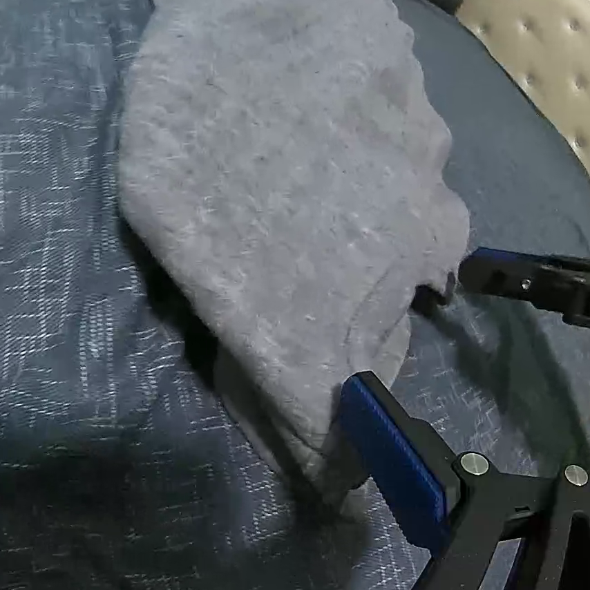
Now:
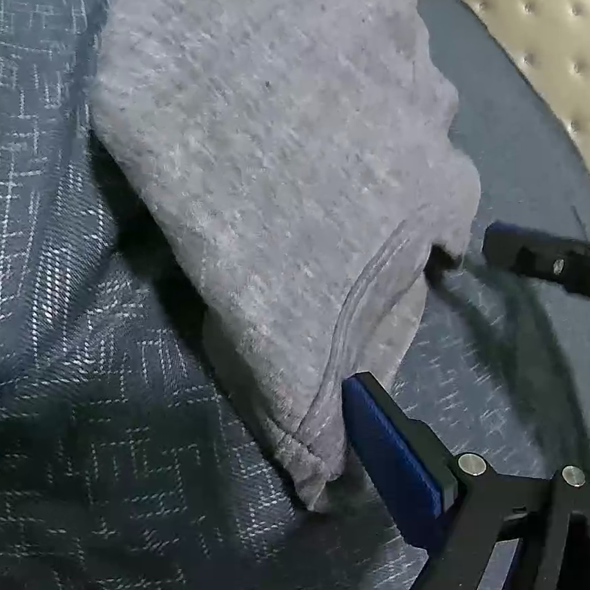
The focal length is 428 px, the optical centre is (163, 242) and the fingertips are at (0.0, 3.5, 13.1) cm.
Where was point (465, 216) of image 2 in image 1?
[452, 257]
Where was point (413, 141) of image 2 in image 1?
[397, 196]
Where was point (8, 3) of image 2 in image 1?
[35, 81]
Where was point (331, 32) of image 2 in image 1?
[323, 100]
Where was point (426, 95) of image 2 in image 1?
[415, 146]
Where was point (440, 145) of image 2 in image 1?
[427, 194]
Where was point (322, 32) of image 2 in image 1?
[315, 100]
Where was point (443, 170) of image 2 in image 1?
[429, 218]
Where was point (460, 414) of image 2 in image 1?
[450, 437]
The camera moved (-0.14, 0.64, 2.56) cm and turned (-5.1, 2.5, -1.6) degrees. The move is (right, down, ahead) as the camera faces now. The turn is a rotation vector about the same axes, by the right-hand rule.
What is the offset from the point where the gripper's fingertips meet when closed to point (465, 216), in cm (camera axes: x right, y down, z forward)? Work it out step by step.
Match in image 1: (452, 257)
Lens distortion: too large to triangulate
Depth ≈ 16.6 cm
Right of the camera ≈ 14.3 cm
Down from the camera ≈ -1.2 cm
From the fingertips = (right, down, depth) - fingertips = (14.3, -1.2, 16.6) - (0.0, 3.5, 13.1) = (14.3, -4.7, 3.5) cm
Between the fingers? no
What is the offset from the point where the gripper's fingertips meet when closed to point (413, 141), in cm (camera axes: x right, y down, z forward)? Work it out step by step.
Match in image 1: (397, 196)
Lens distortion: too large to triangulate
Depth ≈ 15.8 cm
Right of the camera ≈ 10.8 cm
Down from the camera ≈ -4.3 cm
From the fingertips = (right, down, depth) - fingertips = (10.8, -4.3, 15.8) - (0.0, 3.5, 13.1) = (10.8, -7.8, 2.7) cm
Between the fingers? no
